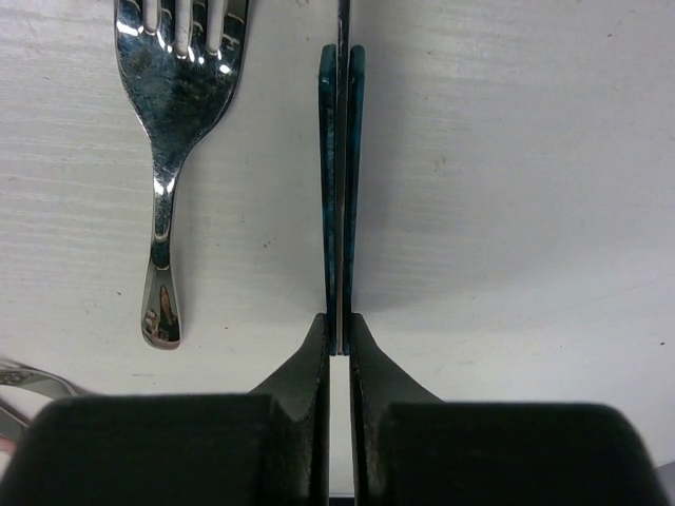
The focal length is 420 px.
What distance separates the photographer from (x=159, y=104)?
3.42 inches

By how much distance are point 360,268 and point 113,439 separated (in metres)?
0.106

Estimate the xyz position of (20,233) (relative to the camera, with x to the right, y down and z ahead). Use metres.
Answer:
(-0.094, -0.008, 0.118)

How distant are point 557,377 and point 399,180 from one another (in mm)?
160

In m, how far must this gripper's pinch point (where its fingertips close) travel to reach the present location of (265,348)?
0.047

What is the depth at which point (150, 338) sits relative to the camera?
160 mm

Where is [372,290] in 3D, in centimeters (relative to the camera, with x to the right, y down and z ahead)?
(0.9, 1.1, 14.5)

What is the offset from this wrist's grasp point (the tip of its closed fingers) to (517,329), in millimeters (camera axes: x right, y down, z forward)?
(72, 11, 20)

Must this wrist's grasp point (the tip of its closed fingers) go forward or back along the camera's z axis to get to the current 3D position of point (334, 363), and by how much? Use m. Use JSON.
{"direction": "back", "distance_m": 0.055}

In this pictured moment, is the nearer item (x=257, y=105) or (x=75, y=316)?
(x=257, y=105)

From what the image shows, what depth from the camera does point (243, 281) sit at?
0.139 meters

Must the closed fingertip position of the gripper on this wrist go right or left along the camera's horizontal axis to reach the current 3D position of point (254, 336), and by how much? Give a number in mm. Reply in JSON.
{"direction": "left", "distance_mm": 36}

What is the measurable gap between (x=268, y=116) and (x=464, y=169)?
1.96 inches

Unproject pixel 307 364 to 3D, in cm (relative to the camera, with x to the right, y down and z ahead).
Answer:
(-0.9, 2.4, 9.4)

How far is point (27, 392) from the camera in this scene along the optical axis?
20.8cm

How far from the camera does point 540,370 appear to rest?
0.202 metres

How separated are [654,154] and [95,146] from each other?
0.446 ft

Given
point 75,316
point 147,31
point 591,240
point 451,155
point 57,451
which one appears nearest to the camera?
point 57,451

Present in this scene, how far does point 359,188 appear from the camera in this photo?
10.8cm

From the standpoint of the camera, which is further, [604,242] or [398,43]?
[604,242]

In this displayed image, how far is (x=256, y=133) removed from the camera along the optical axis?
9.5cm

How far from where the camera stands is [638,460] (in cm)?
3.1

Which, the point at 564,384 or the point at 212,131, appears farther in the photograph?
the point at 564,384

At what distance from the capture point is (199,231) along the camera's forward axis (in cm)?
12.0

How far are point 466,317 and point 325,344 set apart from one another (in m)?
0.073

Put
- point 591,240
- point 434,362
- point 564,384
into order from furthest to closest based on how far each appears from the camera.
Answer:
point 564,384 > point 434,362 > point 591,240

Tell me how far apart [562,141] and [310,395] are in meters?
0.082
